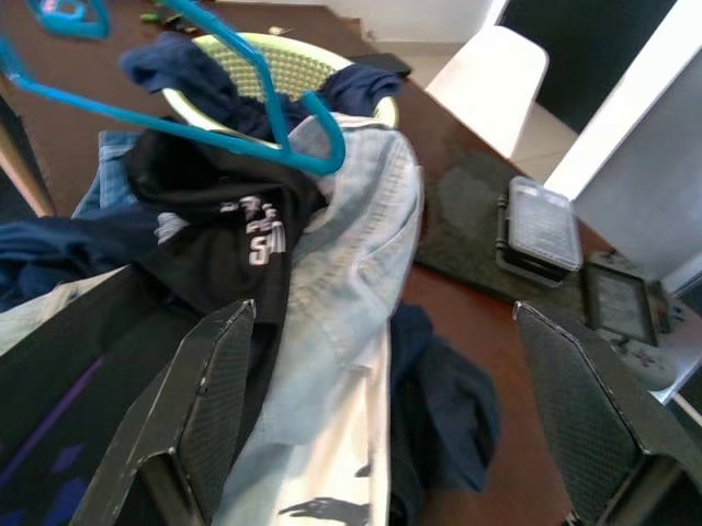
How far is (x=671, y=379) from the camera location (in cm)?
46.8

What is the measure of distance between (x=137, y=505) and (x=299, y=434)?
0.214m

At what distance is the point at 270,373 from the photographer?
0.248 meters

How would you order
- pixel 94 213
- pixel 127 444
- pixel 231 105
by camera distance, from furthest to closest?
pixel 231 105
pixel 94 213
pixel 127 444

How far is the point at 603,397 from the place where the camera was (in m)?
0.074

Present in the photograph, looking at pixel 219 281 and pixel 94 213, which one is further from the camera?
pixel 94 213

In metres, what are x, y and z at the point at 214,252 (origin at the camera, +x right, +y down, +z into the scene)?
(-0.086, -0.003, 0.283)

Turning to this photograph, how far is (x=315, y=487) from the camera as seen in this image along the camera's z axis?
0.273m

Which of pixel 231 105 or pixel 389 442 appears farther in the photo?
pixel 231 105

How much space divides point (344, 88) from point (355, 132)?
0.353 metres

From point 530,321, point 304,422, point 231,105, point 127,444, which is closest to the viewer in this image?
point 127,444

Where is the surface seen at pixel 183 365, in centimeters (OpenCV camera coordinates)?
(-3.0, 1.9, 8.1)

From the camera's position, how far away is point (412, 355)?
0.337m

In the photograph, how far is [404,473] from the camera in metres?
0.309

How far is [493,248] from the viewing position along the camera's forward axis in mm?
572

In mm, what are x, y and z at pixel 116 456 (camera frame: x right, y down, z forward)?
(-34, 29, 65)

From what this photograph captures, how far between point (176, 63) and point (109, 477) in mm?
543

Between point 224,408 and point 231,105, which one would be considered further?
point 231,105

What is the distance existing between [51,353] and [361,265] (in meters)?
0.178

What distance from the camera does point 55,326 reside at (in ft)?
0.775

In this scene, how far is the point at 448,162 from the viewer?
70.3 cm

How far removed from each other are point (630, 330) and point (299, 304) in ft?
1.363

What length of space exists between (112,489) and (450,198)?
0.597 metres
